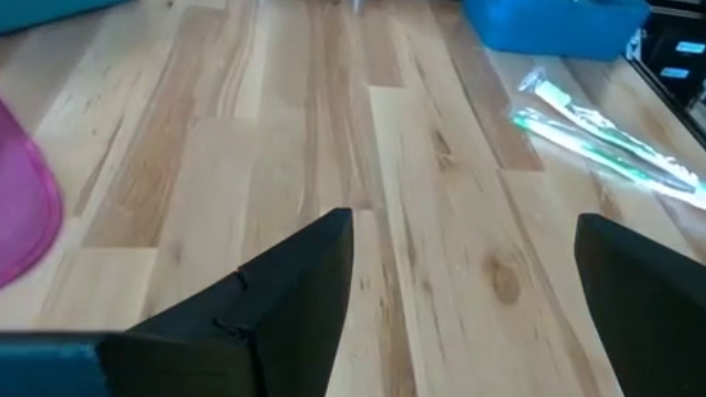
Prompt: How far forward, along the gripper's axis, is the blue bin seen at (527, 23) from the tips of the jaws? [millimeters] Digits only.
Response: 431

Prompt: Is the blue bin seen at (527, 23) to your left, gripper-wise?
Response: No

